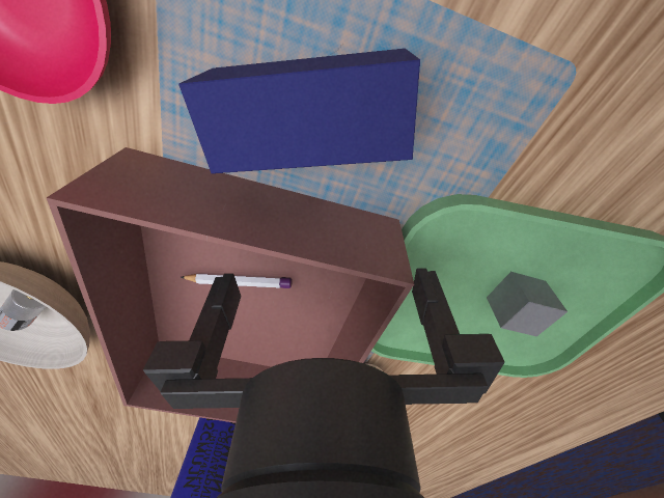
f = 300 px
measured depth of the block at pixel x=306, y=111 = 0.132 meters.
the bowl at pixel x=48, y=329 distance to camera = 0.303 meters.
more distant: the can at pixel x=204, y=461 or the pencil at pixel x=243, y=280 = The can.
camera depth of the tray at pixel x=533, y=250 = 0.223 meters.
